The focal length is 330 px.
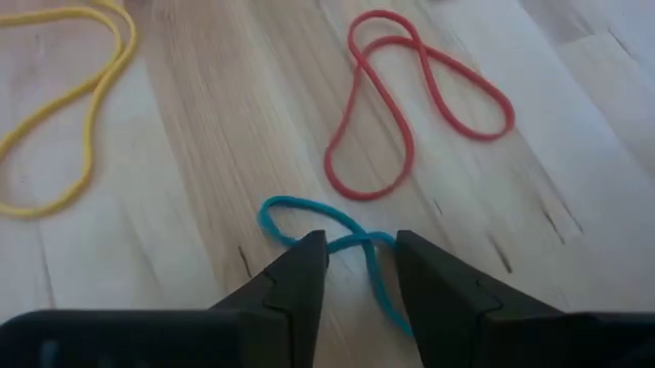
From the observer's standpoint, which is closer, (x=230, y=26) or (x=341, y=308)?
(x=341, y=308)

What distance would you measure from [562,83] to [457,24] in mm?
50

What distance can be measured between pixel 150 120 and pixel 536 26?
0.160 meters

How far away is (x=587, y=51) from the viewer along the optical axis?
0.473 ft

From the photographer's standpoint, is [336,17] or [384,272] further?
[336,17]

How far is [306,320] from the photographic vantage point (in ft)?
0.241

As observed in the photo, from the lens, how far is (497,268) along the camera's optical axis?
0.355 ft

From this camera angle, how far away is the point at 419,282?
3.37 inches

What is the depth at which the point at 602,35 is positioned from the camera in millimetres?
149

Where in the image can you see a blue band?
[307,213]

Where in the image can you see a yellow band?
(62, 112)

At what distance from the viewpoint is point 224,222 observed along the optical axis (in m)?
0.099

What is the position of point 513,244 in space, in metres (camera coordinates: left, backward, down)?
(-0.062, -0.111, 0.020)

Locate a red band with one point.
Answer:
[386, 96]

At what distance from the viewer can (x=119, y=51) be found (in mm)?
110

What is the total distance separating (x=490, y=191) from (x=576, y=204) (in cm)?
3.4

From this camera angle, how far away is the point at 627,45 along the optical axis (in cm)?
14.9

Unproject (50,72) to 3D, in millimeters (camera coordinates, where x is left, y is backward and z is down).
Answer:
(88, -104, -36)
